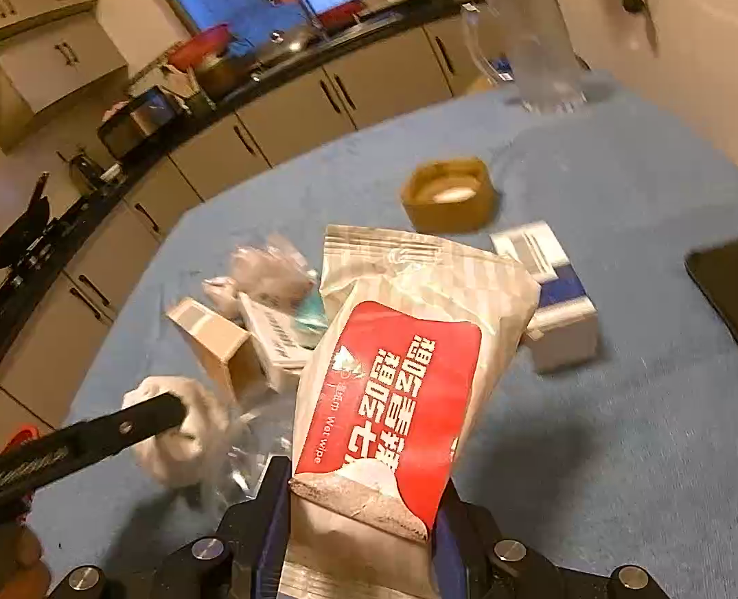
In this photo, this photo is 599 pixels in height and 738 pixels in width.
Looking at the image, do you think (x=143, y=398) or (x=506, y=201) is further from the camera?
(x=506, y=201)

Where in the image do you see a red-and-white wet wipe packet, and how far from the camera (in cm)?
[396,380], 10.7 cm

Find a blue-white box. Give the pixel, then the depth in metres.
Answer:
(554, 304), 0.184 metres

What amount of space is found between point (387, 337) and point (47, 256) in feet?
4.56

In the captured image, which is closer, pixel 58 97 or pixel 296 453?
pixel 296 453

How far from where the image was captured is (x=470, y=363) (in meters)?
0.11

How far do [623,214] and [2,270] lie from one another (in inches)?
70.00

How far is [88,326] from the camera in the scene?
1018 mm

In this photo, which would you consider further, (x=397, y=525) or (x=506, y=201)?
(x=506, y=201)

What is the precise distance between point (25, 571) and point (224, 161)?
1649 millimetres

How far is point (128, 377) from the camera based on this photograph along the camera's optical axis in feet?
1.22

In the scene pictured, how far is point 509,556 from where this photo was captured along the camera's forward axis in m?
0.07

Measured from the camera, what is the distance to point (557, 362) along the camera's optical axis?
0.634 ft

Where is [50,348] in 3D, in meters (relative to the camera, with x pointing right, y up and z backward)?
(-0.839, -0.099, -0.874)

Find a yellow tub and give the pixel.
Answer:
[451, 195]

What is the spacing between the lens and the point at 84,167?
151.1 centimetres

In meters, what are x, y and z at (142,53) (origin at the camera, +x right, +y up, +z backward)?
(-1.130, 1.329, -1.678)

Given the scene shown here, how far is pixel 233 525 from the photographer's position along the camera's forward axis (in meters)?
0.08

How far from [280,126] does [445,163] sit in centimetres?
129.6

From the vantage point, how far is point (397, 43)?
4.056 ft
